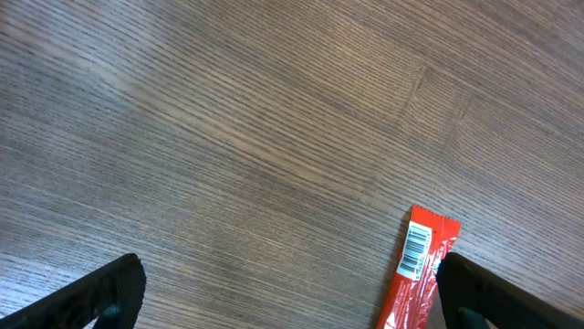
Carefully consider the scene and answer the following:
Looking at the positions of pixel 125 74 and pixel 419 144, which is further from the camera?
pixel 419 144

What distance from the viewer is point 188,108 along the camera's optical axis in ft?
0.52

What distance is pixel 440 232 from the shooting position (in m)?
0.18

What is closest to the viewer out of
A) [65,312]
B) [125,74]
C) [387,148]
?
[65,312]

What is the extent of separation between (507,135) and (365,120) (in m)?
0.10

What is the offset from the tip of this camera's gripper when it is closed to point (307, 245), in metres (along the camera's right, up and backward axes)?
(0.009, -0.013, -0.078)

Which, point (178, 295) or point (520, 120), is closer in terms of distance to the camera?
point (178, 295)

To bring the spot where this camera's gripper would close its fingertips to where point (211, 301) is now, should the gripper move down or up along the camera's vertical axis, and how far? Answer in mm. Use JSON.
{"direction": "down", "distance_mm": 42}

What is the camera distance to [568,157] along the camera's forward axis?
0.661ft

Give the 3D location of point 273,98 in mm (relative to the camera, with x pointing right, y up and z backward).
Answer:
(-11, 37, -165)

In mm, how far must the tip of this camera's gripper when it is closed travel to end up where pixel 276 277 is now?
82

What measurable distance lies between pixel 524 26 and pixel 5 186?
312mm

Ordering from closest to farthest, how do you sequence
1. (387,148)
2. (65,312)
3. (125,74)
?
1. (65,312)
2. (125,74)
3. (387,148)

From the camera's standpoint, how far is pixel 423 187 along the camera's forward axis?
0.603ft

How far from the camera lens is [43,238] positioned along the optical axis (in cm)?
14.9

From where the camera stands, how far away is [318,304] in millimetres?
176

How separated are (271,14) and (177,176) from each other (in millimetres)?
102

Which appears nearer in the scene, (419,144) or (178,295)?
(178,295)

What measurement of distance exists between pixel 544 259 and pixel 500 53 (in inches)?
5.62

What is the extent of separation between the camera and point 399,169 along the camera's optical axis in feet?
0.59

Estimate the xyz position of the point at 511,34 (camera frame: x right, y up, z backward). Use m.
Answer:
(0.141, 0.085, -0.189)

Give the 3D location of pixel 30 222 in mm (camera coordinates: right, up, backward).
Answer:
(-132, -29, -147)

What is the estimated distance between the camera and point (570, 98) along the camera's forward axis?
0.653ft

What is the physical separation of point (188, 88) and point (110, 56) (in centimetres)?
4.1

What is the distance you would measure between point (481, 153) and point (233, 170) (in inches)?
6.18

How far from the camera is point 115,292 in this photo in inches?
3.15

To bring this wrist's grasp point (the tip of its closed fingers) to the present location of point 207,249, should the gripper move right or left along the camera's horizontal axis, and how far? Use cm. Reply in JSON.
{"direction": "left", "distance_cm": 4.6}
